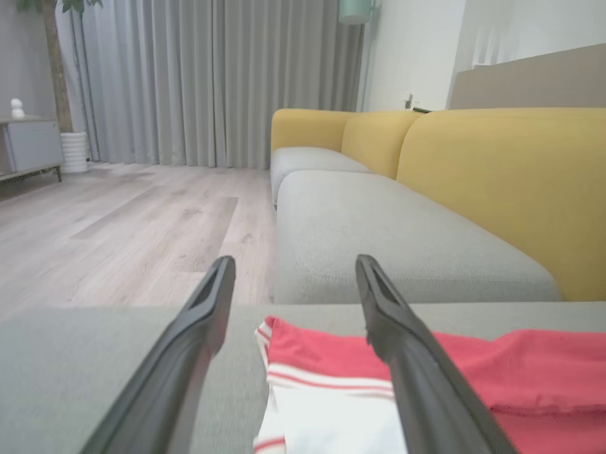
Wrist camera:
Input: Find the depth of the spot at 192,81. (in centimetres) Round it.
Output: 322 centimetres.
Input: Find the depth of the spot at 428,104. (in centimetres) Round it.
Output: 191 centimetres.
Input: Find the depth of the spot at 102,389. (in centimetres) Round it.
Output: 24 centimetres.
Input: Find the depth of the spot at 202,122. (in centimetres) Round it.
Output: 336 centimetres.
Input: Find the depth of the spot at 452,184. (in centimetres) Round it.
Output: 112 centimetres.
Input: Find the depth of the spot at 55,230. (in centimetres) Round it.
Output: 147 centimetres.
